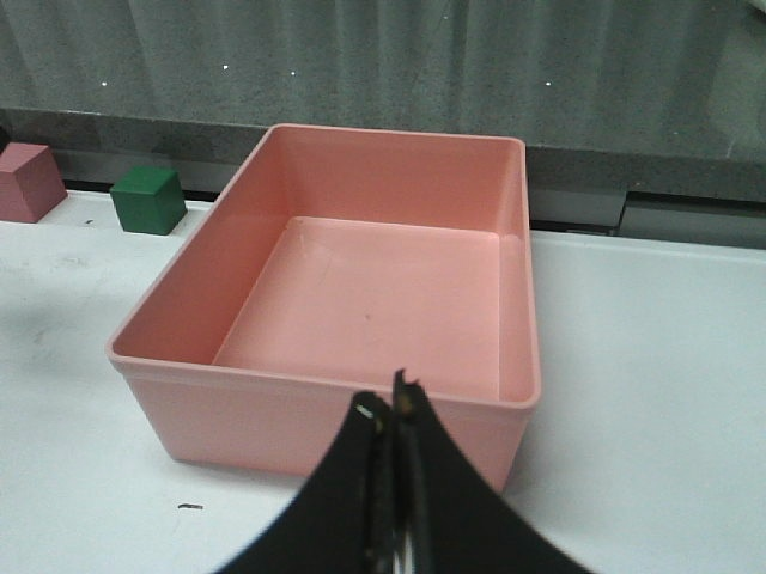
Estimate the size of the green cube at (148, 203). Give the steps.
True size ≈ 7.1 cm
Edge pixels: (139, 167), (157, 234)
Apparent size = √((157 - 139)² + (234 - 167)²) = 69 px
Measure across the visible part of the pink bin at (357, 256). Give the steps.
True size ≈ 23.8 cm
Edge pixels: (147, 291), (534, 315)
Apparent size = √((534 - 147)² + (315 - 291)²) = 388 px
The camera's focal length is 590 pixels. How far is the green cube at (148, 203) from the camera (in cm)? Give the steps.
Distance = focal length · true size / apparent size = 590 · 7.1 / 69 = 60.7 cm
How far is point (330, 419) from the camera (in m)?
0.33
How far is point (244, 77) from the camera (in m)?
0.69
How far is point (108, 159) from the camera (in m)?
0.64
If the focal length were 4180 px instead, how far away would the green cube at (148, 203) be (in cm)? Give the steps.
Distance = focal length · true size / apparent size = 4180 · 7.1 / 69 = 430.1 cm
